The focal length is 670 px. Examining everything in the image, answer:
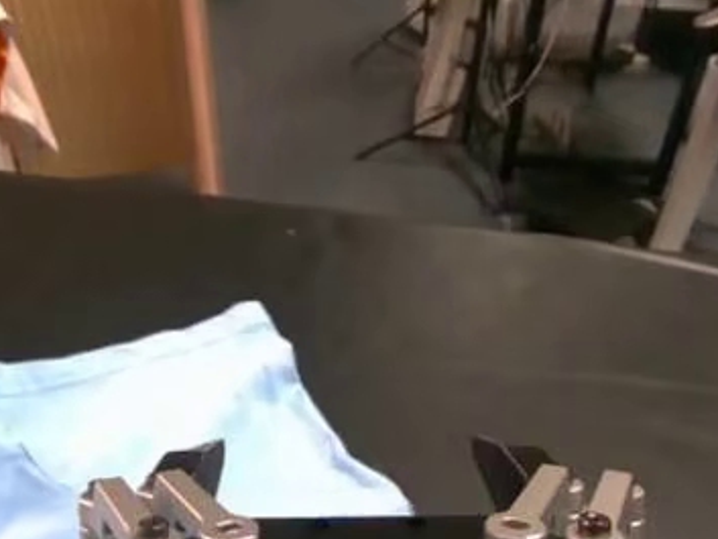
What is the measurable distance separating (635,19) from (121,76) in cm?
286.8

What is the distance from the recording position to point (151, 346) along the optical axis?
354 mm

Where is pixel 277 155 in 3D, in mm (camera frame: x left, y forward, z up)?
(297, 2413, 408)

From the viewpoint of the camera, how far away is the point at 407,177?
2284mm

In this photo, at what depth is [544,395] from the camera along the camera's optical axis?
34.3cm

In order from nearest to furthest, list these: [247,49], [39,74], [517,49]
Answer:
[39,74] < [517,49] < [247,49]

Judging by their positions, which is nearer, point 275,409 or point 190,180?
point 275,409

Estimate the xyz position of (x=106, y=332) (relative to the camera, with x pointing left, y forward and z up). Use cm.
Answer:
(14.1, 36.5, -3.5)

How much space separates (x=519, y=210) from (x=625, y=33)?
2.020m

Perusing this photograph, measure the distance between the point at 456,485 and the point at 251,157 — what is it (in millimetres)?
2198

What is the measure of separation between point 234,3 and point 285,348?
4.065 meters

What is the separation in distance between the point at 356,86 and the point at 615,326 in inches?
107.12

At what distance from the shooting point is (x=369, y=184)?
7.387 ft

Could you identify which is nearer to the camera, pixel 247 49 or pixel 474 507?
pixel 474 507

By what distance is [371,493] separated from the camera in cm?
28.7

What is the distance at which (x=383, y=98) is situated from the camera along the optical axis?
9.427ft

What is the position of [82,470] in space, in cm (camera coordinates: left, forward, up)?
(12.3, 28.6, -8.9)

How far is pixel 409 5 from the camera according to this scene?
355.9 centimetres

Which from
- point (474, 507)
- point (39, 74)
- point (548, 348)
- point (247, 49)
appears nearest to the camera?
point (474, 507)

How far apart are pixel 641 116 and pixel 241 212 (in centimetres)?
272.7

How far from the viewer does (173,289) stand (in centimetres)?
39.9

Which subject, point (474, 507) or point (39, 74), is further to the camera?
point (39, 74)

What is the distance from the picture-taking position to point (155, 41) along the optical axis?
1.797 meters
